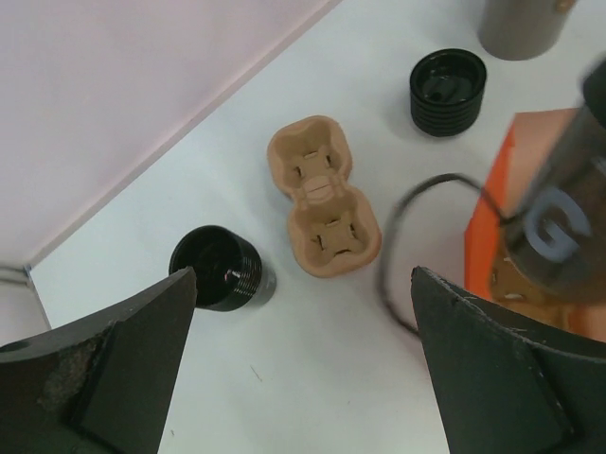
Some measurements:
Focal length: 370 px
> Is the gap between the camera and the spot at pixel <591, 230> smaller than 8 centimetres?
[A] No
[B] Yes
[A]
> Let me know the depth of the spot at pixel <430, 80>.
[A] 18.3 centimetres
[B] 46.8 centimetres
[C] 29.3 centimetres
[B]
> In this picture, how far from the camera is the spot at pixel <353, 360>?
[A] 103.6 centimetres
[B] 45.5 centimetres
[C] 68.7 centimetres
[B]
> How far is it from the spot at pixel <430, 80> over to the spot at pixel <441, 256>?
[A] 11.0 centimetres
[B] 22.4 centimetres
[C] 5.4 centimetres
[B]
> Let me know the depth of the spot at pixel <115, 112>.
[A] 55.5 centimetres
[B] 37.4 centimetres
[A]
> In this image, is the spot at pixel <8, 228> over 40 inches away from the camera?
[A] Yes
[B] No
[B]
